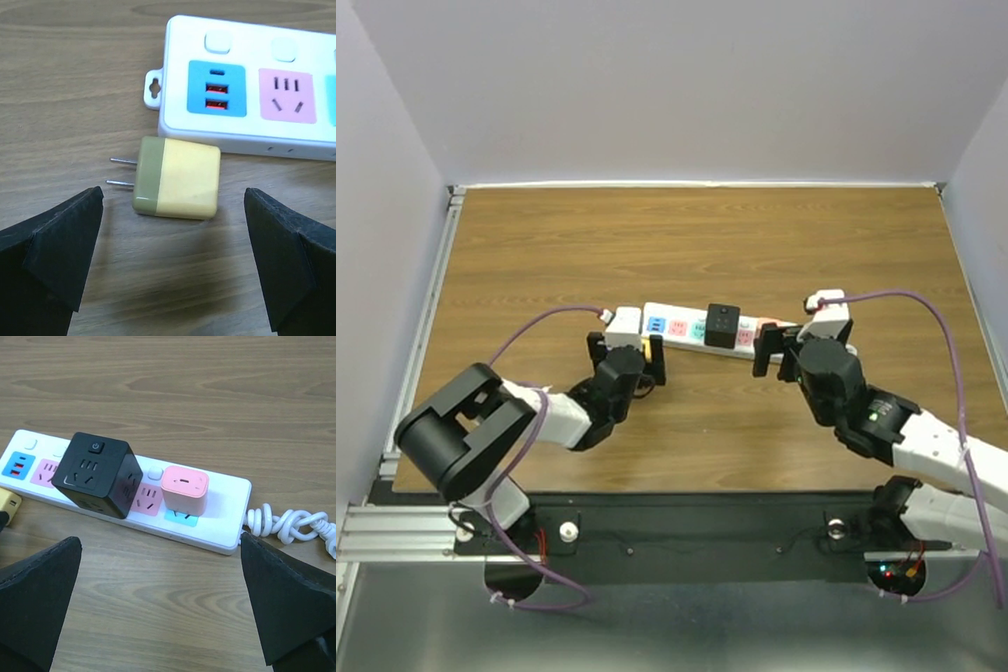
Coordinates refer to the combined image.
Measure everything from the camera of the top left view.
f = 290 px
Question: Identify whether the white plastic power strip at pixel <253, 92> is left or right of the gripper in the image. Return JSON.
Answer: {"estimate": "right"}

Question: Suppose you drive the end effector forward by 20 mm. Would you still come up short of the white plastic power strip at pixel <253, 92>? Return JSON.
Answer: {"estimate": true}

